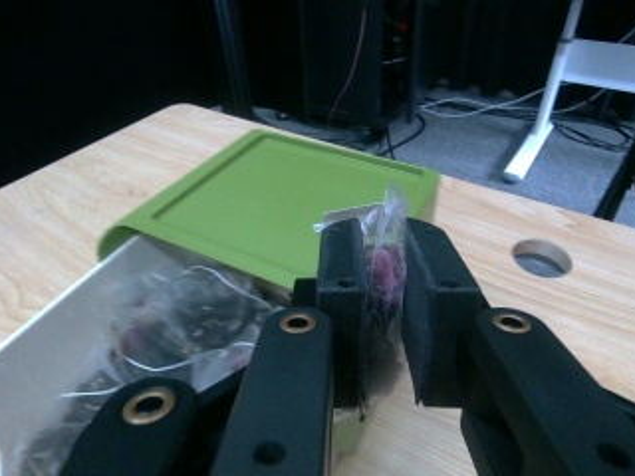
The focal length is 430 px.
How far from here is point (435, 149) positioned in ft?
5.609

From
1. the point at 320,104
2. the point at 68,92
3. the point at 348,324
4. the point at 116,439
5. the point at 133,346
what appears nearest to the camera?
the point at 116,439

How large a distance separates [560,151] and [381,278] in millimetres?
1846

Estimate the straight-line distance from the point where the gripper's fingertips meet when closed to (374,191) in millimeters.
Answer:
141

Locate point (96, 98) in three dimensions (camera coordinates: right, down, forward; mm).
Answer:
(-586, -372, 1168)

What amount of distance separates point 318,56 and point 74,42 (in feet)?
2.587

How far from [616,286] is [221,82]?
4.685ft

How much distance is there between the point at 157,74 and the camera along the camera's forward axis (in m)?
1.331

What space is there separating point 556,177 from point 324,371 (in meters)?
1.697

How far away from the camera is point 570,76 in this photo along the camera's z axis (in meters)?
1.522

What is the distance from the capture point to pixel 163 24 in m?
1.308

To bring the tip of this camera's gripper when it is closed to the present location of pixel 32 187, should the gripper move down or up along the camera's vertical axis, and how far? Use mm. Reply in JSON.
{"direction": "up", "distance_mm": 65}

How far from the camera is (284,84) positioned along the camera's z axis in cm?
169.5

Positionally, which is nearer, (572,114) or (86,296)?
(86,296)

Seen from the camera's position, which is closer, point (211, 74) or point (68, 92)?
point (68, 92)

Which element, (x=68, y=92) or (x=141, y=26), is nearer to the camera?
(x=68, y=92)

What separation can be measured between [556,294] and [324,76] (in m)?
1.423

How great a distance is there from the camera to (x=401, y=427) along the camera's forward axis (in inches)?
10.52

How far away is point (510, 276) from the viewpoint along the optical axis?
35.8cm

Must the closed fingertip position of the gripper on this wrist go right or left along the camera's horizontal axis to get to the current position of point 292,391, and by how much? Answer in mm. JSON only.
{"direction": "left", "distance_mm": 17}

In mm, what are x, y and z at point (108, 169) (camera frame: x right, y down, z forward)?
(-252, -83, 531)

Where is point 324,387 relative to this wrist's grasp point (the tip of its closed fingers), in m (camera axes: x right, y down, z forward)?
(-0.013, 0.014, -0.054)

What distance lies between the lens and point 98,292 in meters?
0.227

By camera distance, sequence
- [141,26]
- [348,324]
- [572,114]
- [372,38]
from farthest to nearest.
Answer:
[572,114], [372,38], [141,26], [348,324]

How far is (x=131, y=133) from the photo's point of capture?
0.602 meters

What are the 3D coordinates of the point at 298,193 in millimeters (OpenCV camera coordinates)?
(-11, -26, 251)

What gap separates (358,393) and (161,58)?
1457mm
